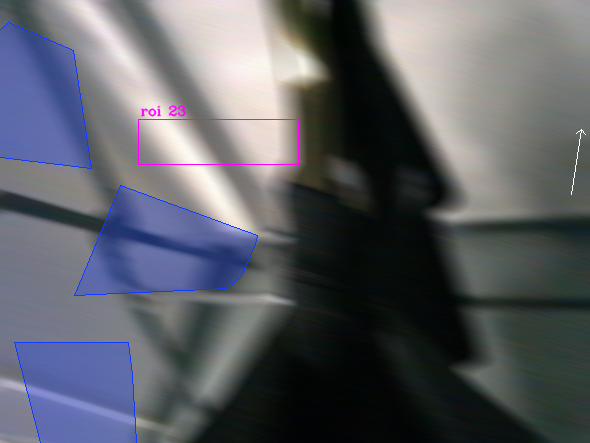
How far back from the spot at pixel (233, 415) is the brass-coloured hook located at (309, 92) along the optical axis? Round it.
~2 cm
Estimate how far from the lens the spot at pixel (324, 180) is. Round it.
~8 cm
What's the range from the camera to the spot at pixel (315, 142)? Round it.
~8 cm
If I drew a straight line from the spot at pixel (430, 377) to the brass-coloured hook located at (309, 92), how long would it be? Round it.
~6 cm
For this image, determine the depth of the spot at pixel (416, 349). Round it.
~7 cm
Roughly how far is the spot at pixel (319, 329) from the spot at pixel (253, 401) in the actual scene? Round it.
~2 cm
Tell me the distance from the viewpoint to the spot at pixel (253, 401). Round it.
~6 cm
